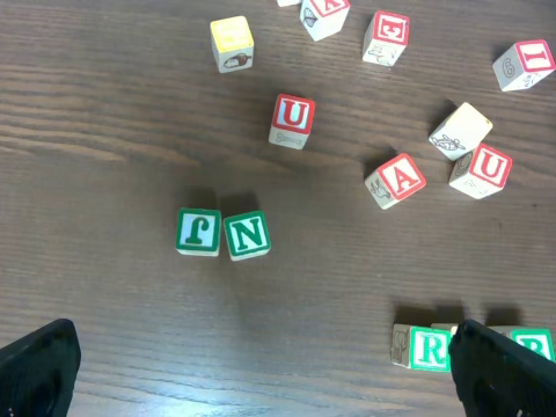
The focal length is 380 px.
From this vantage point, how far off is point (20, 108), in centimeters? about 30.1 centimeters
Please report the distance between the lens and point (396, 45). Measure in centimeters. about 32.1 centimeters
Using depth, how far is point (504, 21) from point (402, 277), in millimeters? about 277 millimeters
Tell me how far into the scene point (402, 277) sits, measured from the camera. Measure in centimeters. about 30.5 centimeters
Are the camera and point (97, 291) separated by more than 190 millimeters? yep
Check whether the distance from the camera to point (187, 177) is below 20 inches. yep
